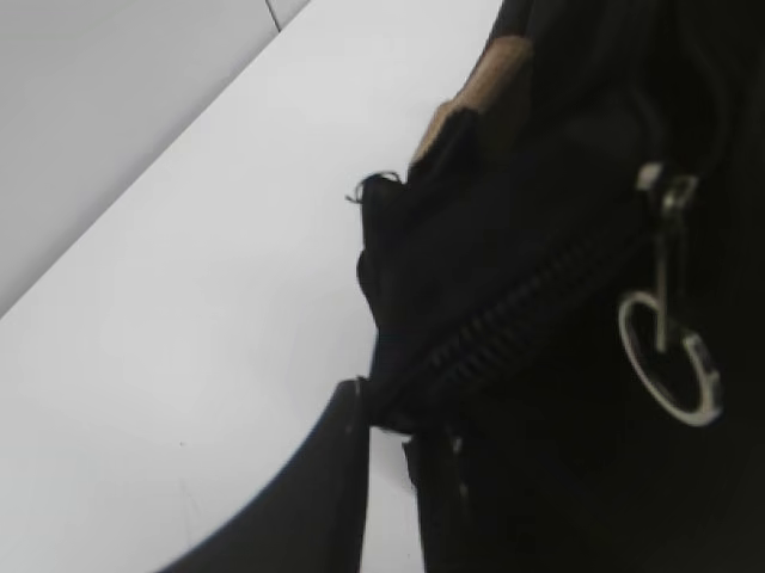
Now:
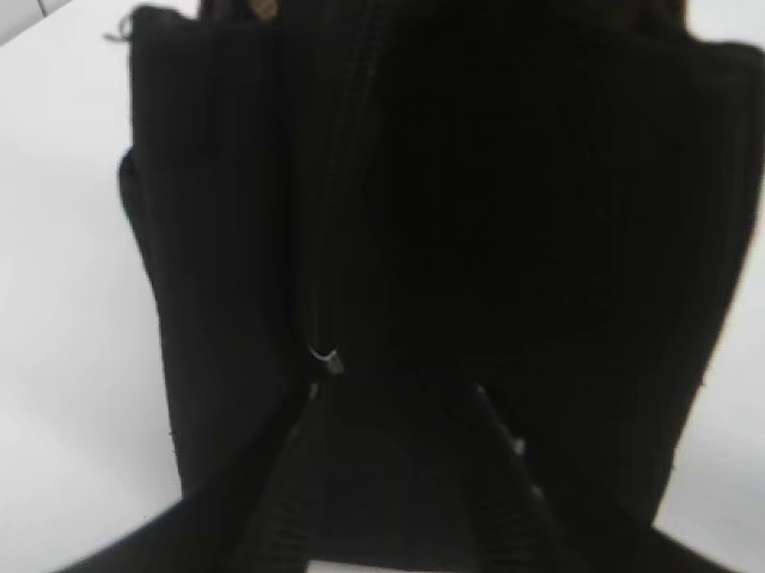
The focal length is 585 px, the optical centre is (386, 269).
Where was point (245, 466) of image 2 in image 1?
on the gripper
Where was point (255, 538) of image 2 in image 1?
on the gripper
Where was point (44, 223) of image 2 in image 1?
[303, 221]
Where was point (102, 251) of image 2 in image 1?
[349, 240]
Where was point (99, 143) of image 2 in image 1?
[336, 148]
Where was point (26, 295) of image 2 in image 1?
[298, 281]
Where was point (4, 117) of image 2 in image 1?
[261, 135]
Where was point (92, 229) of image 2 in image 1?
[340, 223]
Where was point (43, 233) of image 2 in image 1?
[303, 229]
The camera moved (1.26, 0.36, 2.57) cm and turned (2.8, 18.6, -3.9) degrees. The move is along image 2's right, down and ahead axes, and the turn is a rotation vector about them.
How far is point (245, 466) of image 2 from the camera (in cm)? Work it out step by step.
Same point in image 1: it moves with the camera, so can't triangulate
Depth by eye ≈ 8.5 cm
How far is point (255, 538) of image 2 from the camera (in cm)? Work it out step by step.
Same point in image 1: it moves with the camera, so can't triangulate
Depth by eye ≈ 7.1 cm
